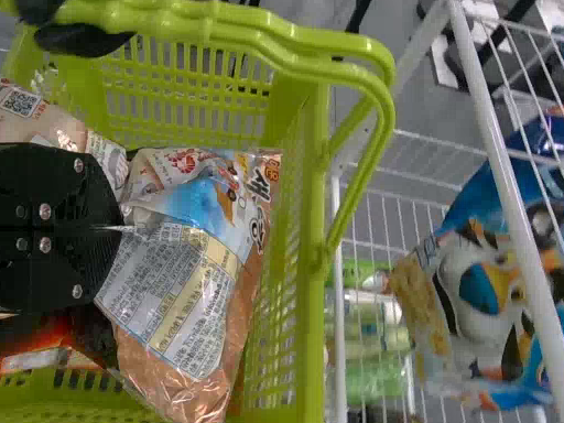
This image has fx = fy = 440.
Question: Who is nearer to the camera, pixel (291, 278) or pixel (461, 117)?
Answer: pixel (291, 278)

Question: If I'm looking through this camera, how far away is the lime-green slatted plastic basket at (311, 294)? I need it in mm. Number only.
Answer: 315

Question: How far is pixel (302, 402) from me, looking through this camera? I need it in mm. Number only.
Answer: 286

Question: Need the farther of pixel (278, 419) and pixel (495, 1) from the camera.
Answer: pixel (495, 1)

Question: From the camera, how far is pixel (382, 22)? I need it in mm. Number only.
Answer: 2219

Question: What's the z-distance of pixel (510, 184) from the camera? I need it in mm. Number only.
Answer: 277

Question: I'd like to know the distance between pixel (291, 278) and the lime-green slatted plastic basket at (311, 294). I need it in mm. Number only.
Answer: 44

